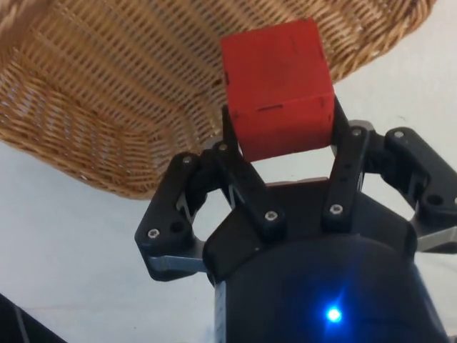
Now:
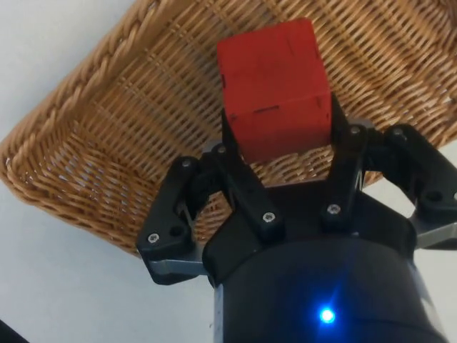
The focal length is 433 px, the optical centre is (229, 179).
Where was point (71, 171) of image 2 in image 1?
[13, 97]
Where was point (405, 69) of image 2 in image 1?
[325, 1]
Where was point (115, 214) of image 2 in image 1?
[59, 140]
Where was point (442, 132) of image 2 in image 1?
[354, 57]
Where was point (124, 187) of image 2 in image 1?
[66, 116]
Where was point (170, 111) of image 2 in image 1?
[108, 39]
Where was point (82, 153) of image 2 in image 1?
[23, 81]
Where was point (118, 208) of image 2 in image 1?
[62, 135]
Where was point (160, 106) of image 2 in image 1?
[97, 34]
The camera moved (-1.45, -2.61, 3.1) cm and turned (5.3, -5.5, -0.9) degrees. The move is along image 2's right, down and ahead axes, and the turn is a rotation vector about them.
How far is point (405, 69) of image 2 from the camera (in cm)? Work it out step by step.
Match in image 1: (325, 1)
Lens distortion: small
Without the rotation = (325, 1) rotated by (-5.3, 5.5, 0.9) degrees = (368, 44)
Shift in x = 368 - 405 = -37 px
Pixels from centre = 368 - 229 = 139 px
Depth = (focal length * move right - pixels from centre * move ahead) / shift = (433 * (-1.45) - 139 * 3.1) / (-37) = (-627.85 - 430.9) / (-37) = -1058.75 / (-37) = 28.6 cm
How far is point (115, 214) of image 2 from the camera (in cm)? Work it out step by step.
Match in image 1: (59, 140)
Lens distortion: small
Without the rotation = (59, 140) rotated by (-5.3, 5.5, 0.9) degrees = (106, 179)
Shift in y = 179 - 214 = -35 px
Pixels from centre = 179 - 179 = 0 px
Depth = (focal length * move down - pixels from centre * move ahead) / shift = (433 * (-2.61) - 0 * 3.1) / (-35) = (-1130.13 - 0) / (-35) = -1130.13 / (-35) = 32.3 cm
